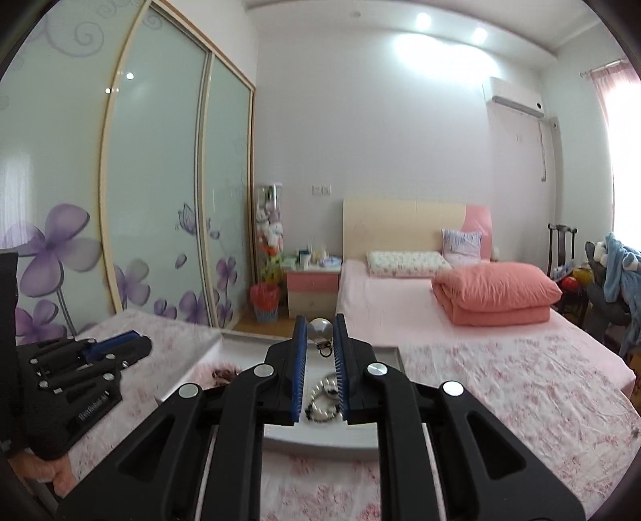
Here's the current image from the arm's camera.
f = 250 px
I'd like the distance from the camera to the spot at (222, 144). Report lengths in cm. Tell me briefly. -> Relative to the camera, the spot at (222, 144) sits at a depth of 170.0 cm.
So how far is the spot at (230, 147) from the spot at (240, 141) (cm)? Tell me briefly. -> Taking depth into account, the spot at (230, 147) and the spot at (240, 141) are 21.7 cm apart.
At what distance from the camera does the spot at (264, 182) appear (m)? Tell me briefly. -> The spot at (264, 182) sits 2.293 m from the camera.
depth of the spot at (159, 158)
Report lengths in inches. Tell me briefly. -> The range from the camera to the spot at (159, 158) is 41.9 in.
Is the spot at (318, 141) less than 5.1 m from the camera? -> Yes
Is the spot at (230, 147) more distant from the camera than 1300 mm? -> Yes
